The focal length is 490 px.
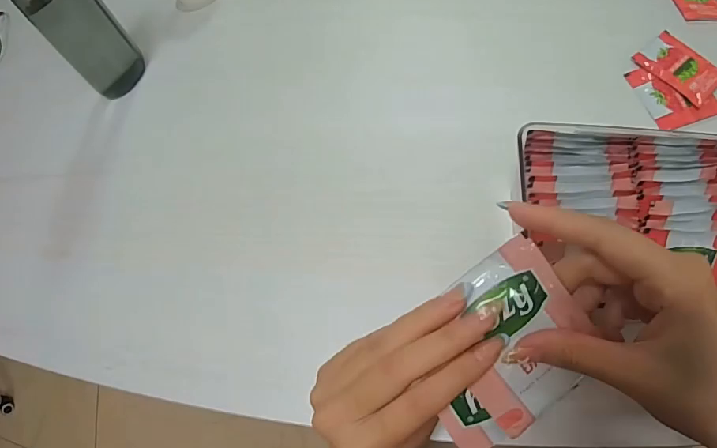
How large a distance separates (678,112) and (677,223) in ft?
0.490

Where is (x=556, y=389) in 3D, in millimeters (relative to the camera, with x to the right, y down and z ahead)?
(89, 75, 199)

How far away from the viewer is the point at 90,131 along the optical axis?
43.5 cm

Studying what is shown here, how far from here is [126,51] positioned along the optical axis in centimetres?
44.0

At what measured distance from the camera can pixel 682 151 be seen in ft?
0.807

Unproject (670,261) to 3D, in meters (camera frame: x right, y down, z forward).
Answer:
(0.118, 0.012, 0.156)

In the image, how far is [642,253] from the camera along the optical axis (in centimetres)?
16.4

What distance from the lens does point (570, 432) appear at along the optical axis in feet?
0.843

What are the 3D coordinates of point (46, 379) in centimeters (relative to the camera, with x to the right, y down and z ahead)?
(-95.7, 41.7, 117.7)

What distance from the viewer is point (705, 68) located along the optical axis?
13.21 inches

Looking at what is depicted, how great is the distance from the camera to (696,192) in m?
0.240

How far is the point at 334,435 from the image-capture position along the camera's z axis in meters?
0.210

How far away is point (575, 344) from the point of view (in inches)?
7.18
